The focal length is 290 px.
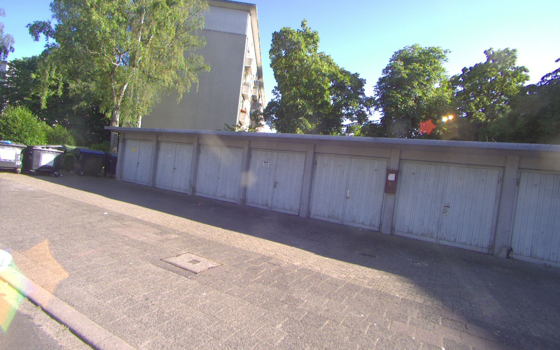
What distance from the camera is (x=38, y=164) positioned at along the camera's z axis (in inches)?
510

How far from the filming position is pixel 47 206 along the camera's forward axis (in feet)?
23.6

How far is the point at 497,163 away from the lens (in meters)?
7.58

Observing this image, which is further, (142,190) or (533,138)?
(533,138)

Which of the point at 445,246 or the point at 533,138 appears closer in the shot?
the point at 445,246

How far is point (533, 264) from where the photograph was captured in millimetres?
7114

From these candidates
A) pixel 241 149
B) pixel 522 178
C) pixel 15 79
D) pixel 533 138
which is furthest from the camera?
pixel 15 79

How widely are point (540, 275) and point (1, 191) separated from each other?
1417cm

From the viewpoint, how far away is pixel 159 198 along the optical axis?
1127 cm

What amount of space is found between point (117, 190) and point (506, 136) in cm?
1872

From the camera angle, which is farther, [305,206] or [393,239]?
[305,206]

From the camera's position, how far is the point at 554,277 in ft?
20.4

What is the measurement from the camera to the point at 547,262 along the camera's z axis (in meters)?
7.07

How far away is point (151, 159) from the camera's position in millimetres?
14625

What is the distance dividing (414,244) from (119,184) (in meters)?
13.2

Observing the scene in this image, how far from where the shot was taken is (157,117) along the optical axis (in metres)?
27.4

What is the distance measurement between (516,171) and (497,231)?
1551mm

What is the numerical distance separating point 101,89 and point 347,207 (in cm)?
1999

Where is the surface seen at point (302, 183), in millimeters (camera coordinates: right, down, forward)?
(791, 38, 10484)

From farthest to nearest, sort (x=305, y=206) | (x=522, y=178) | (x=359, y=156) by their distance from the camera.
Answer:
(x=305, y=206), (x=359, y=156), (x=522, y=178)

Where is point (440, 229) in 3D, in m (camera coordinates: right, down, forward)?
(4.57, 1.29, 8.25)

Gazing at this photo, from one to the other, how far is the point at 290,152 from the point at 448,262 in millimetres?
6108

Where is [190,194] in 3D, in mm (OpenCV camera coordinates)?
(-4087, 495, 13010)
